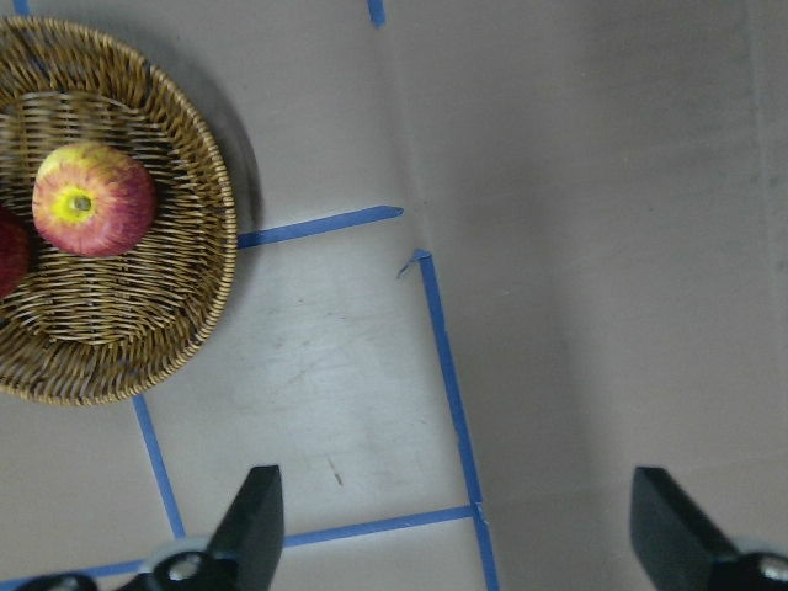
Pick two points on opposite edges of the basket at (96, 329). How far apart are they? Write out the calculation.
True span ≈ 22.9 cm
Opposite edges: (118, 42), (118, 400)
Span in the image = 400 - 42 = 358 px
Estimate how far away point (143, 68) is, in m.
0.351
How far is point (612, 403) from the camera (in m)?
0.416
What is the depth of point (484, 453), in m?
0.427
